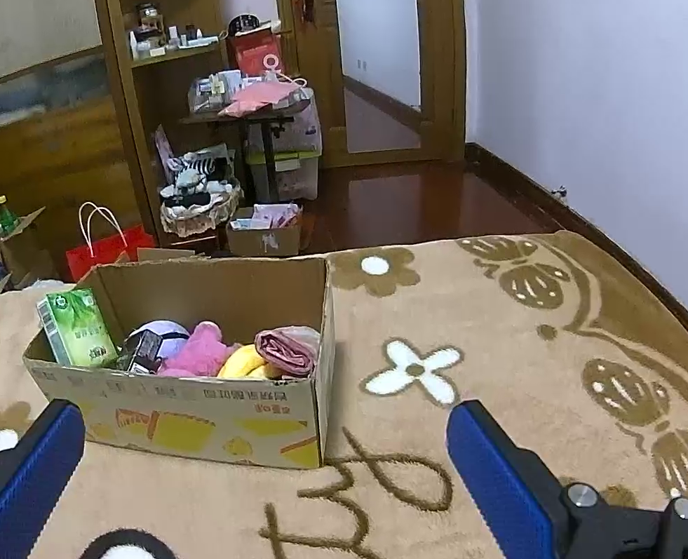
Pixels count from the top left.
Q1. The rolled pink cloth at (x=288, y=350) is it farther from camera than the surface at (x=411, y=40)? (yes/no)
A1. No

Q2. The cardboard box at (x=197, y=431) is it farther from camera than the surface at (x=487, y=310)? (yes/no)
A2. No

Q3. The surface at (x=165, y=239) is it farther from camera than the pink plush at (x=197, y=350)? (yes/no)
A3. Yes

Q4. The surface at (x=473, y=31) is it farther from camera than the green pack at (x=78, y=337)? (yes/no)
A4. Yes

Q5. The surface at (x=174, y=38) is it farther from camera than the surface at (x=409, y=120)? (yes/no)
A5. No

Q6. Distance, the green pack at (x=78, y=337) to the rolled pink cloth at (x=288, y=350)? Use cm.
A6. Roughly 17.8 cm

